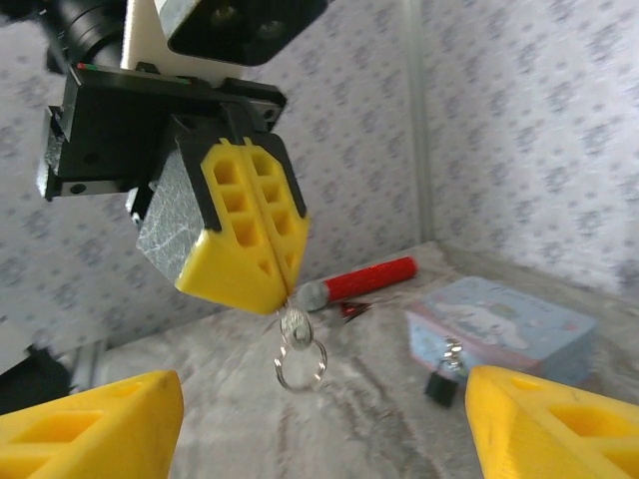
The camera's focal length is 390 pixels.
Distance from camera to the pale blue tin at (504, 319): does it exceed 0.8 metres? (yes/no) No.
Is it the case that the padlock at (439, 385) is closer to the camera than point (537, 369)? (yes/no) No.
For this image, determine the depth of point (218, 393). Answer in m. Round it. Reply in plain English. It's about 0.51 metres away.
From point (74, 213), how far is point (425, 44) (m)? Round it. Reply in plain English. I'd say 0.75 metres.
Quick one: depth of point (178, 58) (m)? Round it. Reply in plain English. About 0.16 metres from the camera.
camera to point (425, 44) distance pls
Answer in m. Round it. Reply in plain English. Approximately 0.82 metres.
